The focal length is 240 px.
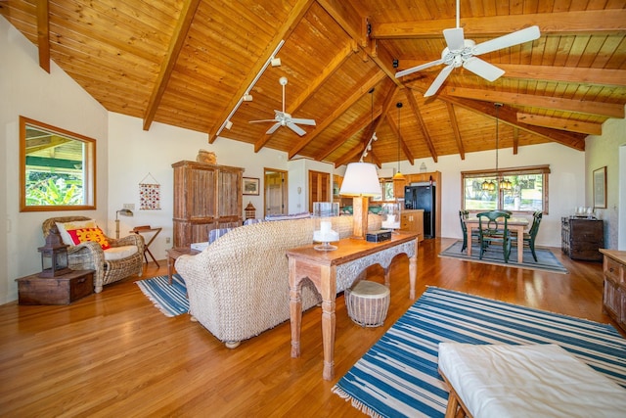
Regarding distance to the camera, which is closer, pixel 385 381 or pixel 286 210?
pixel 385 381

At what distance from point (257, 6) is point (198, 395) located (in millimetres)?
4349

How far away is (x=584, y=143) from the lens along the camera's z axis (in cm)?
575

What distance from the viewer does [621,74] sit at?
291 centimetres

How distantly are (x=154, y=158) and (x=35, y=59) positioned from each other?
195 centimetres

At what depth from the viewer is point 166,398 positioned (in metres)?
1.41

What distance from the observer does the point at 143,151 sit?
4.60 metres

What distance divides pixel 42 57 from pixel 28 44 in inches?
6.2

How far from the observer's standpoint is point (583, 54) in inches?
118

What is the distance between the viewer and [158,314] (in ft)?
8.14

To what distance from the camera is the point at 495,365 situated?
1.03m

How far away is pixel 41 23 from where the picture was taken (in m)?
2.80

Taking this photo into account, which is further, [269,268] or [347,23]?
[347,23]

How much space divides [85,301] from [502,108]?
325 inches

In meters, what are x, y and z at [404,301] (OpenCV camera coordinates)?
(1.09, 1.10, 2.81)

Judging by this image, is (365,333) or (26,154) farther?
(26,154)

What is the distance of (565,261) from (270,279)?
19.5 ft

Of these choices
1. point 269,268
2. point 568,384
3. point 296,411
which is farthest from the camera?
point 269,268

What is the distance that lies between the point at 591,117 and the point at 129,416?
7.76m

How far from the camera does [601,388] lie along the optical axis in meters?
0.89

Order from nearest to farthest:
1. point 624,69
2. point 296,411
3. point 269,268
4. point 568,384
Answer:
1. point 568,384
2. point 296,411
3. point 269,268
4. point 624,69

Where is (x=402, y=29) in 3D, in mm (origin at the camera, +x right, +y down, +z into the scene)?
(1295, -2590, 3404)

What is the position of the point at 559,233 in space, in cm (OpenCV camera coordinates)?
(648, 64, 617)
